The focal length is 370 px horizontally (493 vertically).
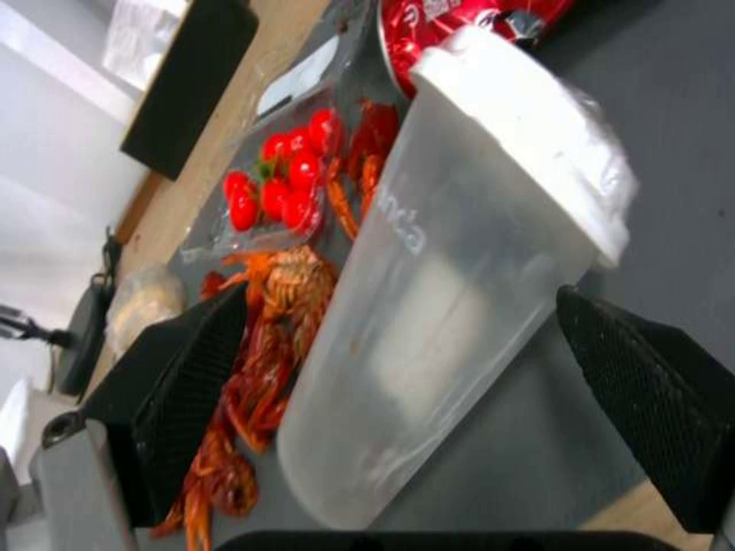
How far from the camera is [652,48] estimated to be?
16.6cm

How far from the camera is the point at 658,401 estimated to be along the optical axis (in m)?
0.080

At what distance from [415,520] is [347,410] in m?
0.064

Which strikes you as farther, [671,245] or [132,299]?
[132,299]

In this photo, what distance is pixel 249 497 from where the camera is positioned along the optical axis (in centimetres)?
25.1

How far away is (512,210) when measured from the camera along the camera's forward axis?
0.115 metres

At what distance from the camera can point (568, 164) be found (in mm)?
104

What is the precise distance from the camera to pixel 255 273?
28.2 cm

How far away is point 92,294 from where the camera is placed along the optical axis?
1.999 feet

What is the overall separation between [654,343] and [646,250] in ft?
0.257

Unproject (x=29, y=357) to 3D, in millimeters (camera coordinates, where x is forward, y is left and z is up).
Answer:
(775, 709, -129)

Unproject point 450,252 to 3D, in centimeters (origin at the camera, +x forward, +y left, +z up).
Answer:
(12.5, -2.8, 0.6)

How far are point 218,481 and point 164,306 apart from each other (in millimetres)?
181

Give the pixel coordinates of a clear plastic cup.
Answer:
(451, 276)

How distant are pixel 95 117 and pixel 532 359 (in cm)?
65.0

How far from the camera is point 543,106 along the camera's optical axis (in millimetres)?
106

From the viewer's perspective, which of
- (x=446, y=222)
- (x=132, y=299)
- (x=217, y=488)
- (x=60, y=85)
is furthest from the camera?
(x=60, y=85)

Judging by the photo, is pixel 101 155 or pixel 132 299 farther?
pixel 101 155
